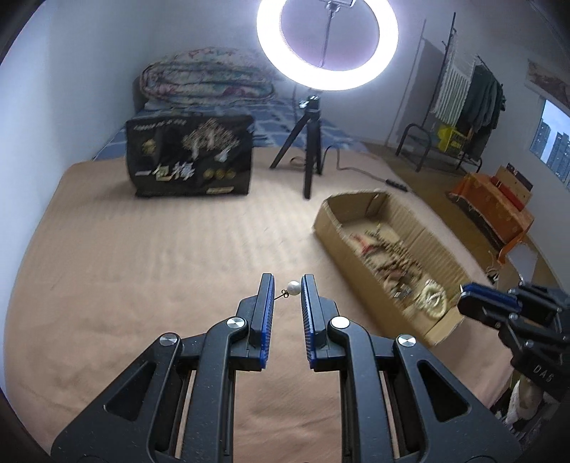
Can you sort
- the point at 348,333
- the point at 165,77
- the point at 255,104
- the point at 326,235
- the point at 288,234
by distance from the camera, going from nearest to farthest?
the point at 348,333 → the point at 326,235 → the point at 288,234 → the point at 165,77 → the point at 255,104

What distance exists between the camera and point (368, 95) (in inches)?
65.10

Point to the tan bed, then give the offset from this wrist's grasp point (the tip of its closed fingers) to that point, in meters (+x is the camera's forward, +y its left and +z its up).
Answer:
(177, 249), offset (0.159, 0.156, 0.000)

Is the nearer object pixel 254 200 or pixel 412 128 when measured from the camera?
pixel 254 200

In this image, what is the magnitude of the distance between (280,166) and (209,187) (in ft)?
0.693

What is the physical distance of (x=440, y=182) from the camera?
1.691 m

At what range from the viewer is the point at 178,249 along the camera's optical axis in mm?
290

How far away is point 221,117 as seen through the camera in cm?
32.1

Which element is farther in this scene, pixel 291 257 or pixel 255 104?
pixel 255 104

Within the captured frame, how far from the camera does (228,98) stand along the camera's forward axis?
971 mm

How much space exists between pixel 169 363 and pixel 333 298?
0.249 metres

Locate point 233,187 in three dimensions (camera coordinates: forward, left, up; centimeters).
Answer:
(39.7, 9.8, 6.9)

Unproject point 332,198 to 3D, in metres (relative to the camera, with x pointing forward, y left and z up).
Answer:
(0.338, -0.072, 0.041)

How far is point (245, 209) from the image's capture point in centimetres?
38.3

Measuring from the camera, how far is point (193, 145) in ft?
1.107

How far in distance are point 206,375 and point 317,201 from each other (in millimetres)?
412

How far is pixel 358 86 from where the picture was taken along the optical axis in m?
0.349

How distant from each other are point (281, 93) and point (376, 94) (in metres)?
0.935
